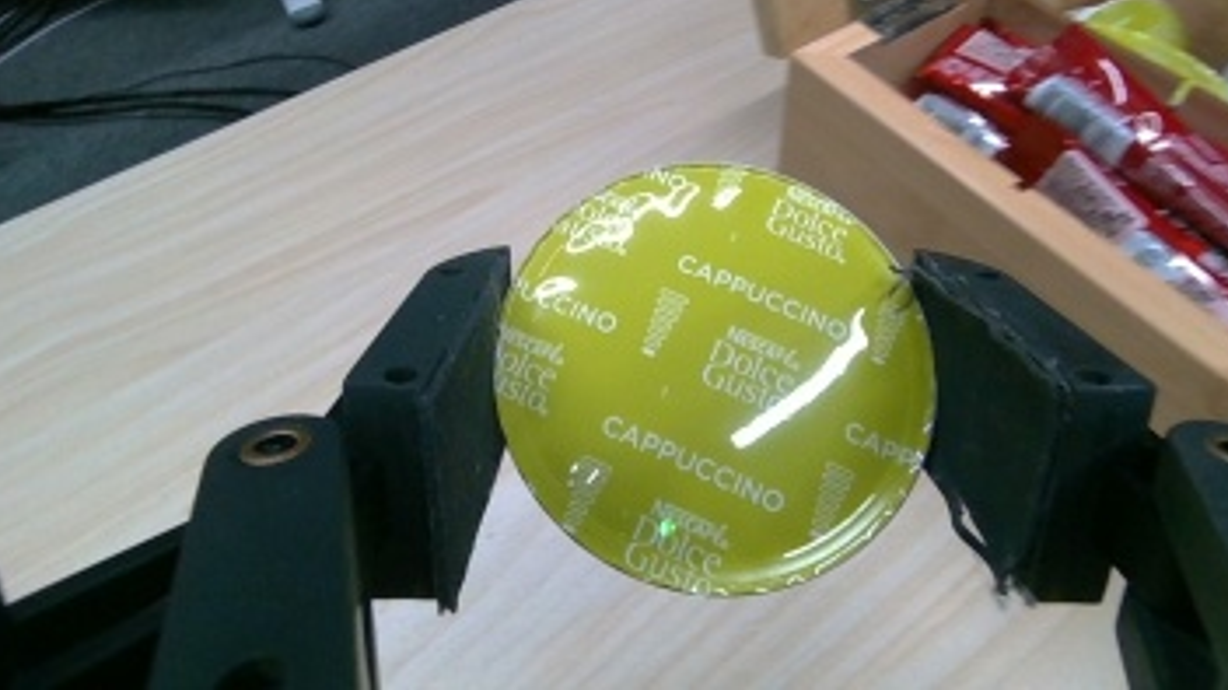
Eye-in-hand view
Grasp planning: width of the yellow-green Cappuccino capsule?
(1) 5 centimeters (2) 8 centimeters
(1)
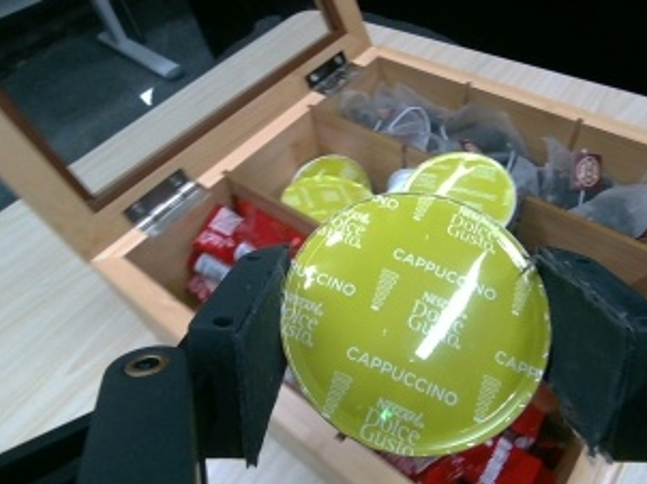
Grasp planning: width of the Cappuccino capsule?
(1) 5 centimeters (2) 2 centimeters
(1)
